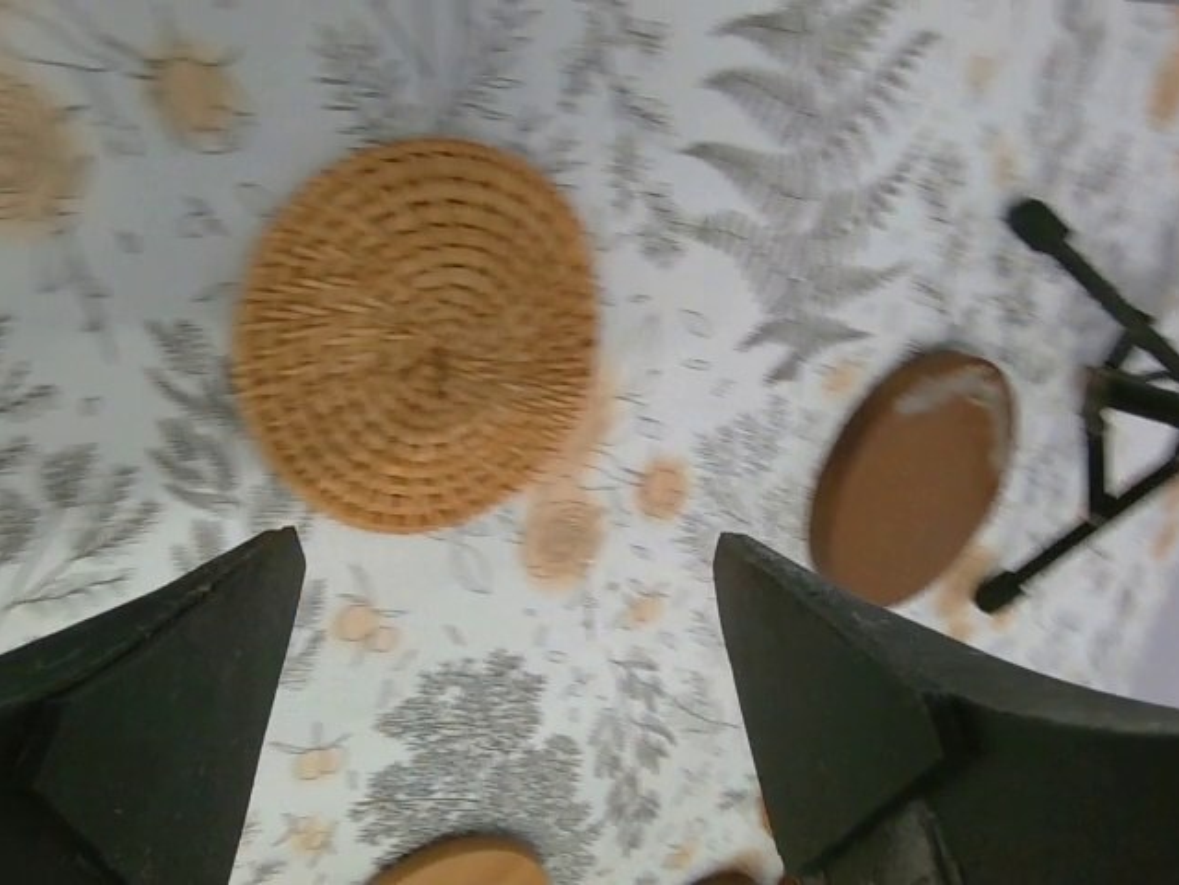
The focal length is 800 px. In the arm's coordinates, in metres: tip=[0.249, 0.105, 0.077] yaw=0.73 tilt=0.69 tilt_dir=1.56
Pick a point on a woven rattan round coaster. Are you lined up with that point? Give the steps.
Woven rattan round coaster: pixel (417, 327)
Where the gripper would land if it went straight down: (386, 444)
Error right in the image ≈ 0.009 m
Error up in the image ≈ 0.030 m
Image right, in the arm's axes = (cos(yaw), sin(yaw)) = (cos(0.73), sin(0.73)) = (0.745, 0.667)
Image up, in the arm's axes = (-sin(yaw), cos(yaw)) = (-0.667, 0.745)
Move = error right * image right + error up * image up = 0.009 * (0.745, 0.667) + 0.030 * (-0.667, 0.745) = (-0.013, 0.028) m
New position = tip + move = (0.249, 0.105) + (-0.013, 0.028) = (0.236, 0.133) m
Distance to move = sqrt((-0.013)^2 + 0.028^2) = 0.031 m
Lined up (within 0.02 m)? 0.031 >= 0.02, so no
